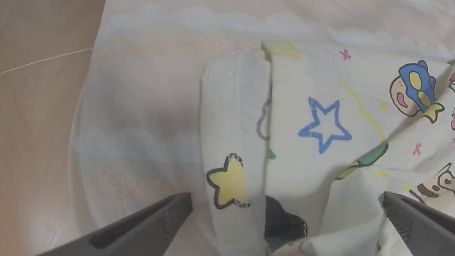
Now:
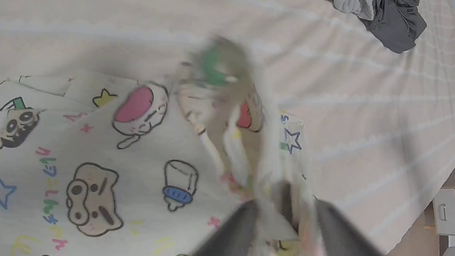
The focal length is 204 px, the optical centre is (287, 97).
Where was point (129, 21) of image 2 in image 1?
out of view
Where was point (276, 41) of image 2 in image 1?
out of view
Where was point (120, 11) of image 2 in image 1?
out of view
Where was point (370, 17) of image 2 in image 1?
out of view
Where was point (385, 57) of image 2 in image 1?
out of view
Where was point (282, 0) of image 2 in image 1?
out of view
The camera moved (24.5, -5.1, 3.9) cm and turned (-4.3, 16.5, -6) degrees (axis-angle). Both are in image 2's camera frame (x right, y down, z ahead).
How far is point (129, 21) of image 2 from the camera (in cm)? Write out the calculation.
Match in image 1: out of view, so can't triangulate
Estimated depth: about 17.8 cm
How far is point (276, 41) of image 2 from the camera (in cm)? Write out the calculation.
Match in image 1: out of view, so can't triangulate
Estimated depth: about 27.7 cm
